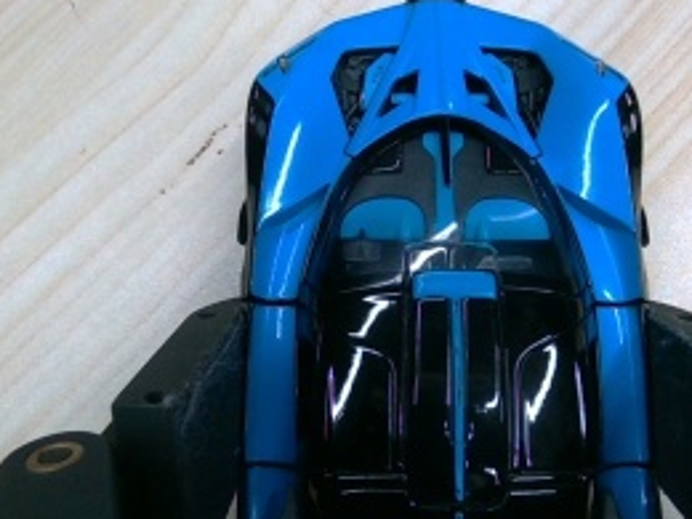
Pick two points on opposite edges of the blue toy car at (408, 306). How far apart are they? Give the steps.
Actual size ~ 5.6 cm
Endpoints: (248, 306), (640, 306)
Size in pixels = 640 - 248 = 392 px
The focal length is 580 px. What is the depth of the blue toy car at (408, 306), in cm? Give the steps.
Depth = focal length * actual size / size in pixels = 580 * 5.6 / 392 = 8.3 cm
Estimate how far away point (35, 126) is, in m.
0.135
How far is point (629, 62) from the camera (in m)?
0.125
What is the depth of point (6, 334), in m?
0.125
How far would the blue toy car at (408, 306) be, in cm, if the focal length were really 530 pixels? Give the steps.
Depth = focal length * actual size / size in pixels = 530 * 5.6 / 392 = 7.6 cm
